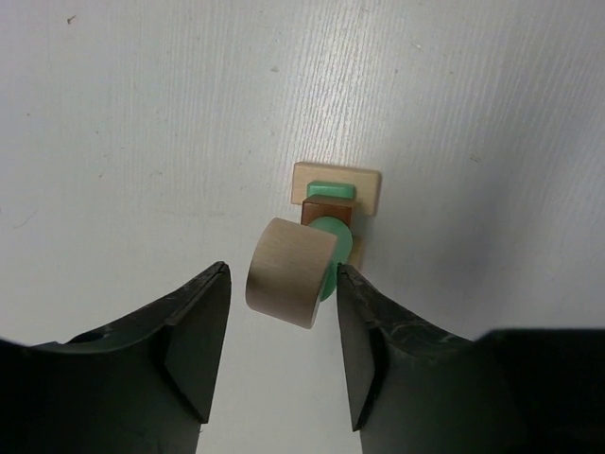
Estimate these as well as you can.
lateral correction for the dark brown cube ... right
depth of the dark brown cube ... 223mm
fingertips → the pale tan wooden cylinder ... 13mm
